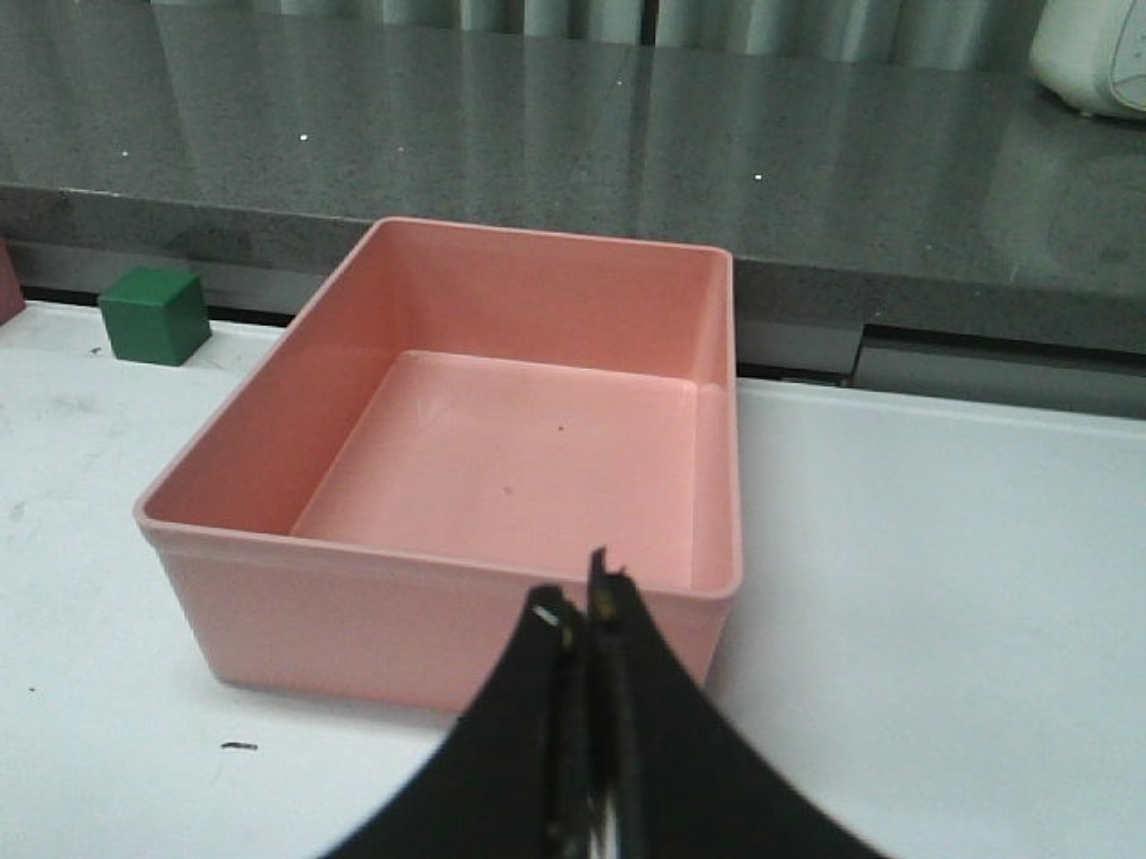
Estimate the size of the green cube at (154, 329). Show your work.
Physical size ~ 6.7 cm
Endpoints: (154, 269), (154, 362)
Apparent size = 362 - 269 = 93 px
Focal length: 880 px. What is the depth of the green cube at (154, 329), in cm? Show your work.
Depth = focal length * physical size / apparent size = 880 * 6.7 / 93 = 63.4 cm
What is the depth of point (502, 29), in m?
1.177
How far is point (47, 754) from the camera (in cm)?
37.0
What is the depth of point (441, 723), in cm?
39.0
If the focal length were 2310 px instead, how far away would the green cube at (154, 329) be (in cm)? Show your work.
Depth = focal length * physical size / apparent size = 2310 * 6.7 / 93 = 166.4 cm
